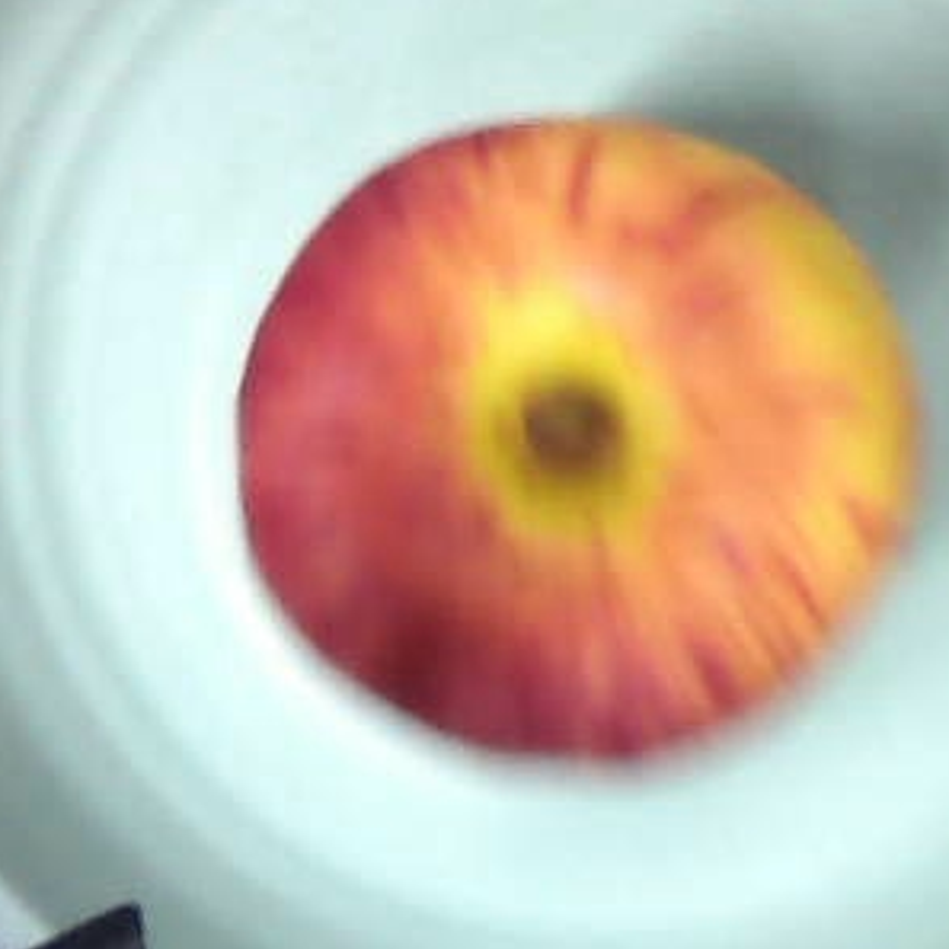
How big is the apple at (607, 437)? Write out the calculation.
Real span ~ 6.5 cm
Edges: (241, 437), (915, 437)
Span in the image = 915 - 241 = 674 px
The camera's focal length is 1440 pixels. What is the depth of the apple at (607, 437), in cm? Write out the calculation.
Depth = focal length * real span / span in the image = 1440 * 6.5 / 674 = 13.9 cm
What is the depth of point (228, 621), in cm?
20.5
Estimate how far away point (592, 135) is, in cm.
13.3
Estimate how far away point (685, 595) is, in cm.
13.7
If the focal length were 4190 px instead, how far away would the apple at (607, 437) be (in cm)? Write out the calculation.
Depth = focal length * real span / span in the image = 4190 * 6.5 / 674 = 40.4 cm
